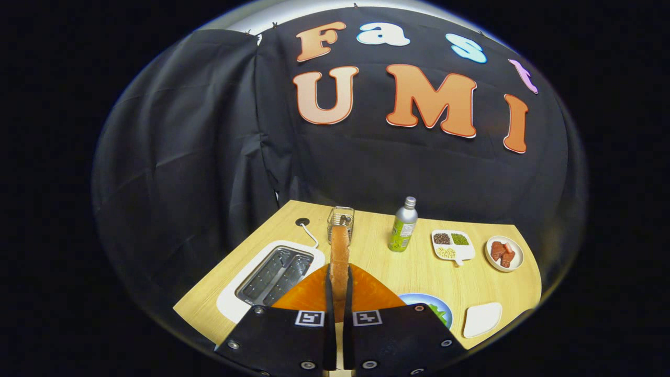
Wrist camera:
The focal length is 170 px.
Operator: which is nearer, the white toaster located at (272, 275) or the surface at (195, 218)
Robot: The white toaster located at (272, 275).
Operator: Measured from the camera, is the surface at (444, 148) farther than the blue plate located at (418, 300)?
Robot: Yep.
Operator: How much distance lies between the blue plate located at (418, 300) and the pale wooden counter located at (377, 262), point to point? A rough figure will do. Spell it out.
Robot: Seven inches.
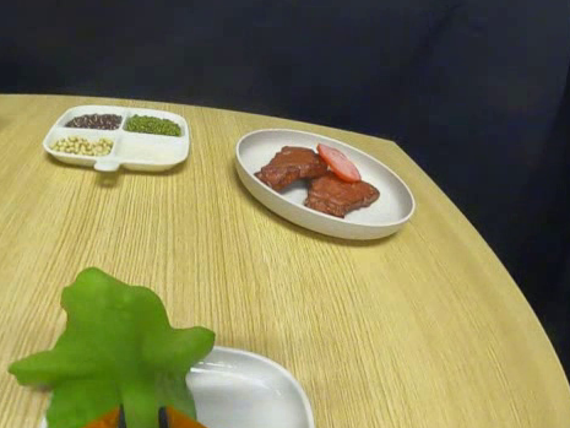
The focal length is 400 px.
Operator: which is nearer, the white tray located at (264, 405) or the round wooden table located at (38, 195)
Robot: The white tray.
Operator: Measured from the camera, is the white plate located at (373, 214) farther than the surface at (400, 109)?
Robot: Nope.
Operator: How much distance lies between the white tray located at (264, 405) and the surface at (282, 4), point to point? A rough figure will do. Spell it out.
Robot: Twenty-five inches.
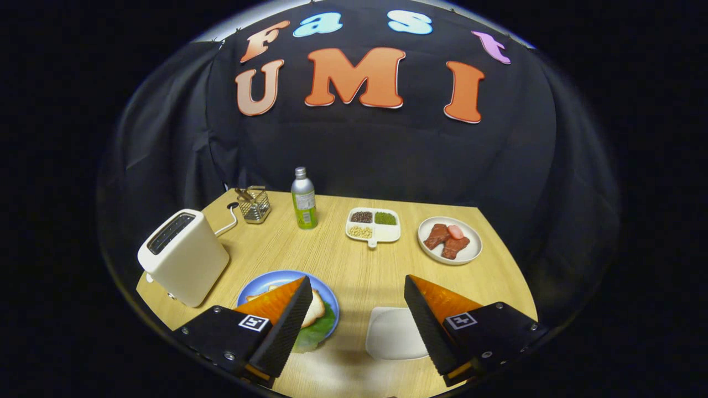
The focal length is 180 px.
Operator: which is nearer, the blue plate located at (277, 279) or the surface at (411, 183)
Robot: The blue plate located at (277, 279).
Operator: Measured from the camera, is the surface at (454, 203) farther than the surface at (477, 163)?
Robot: Yep.
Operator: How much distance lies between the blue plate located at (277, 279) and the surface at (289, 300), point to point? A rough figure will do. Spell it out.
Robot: Eleven inches.
